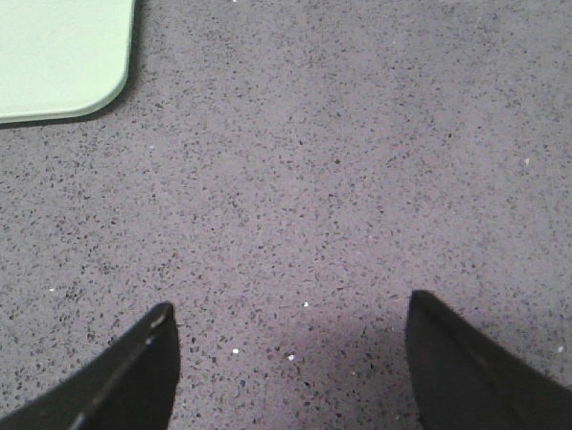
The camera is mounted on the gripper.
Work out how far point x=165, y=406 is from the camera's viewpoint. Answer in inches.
4.0
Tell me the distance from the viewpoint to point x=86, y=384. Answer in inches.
3.1
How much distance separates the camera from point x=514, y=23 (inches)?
13.3
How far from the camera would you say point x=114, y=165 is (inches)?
11.5
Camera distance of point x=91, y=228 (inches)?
10.7
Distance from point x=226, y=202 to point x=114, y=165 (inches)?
3.0
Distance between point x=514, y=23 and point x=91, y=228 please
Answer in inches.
12.5
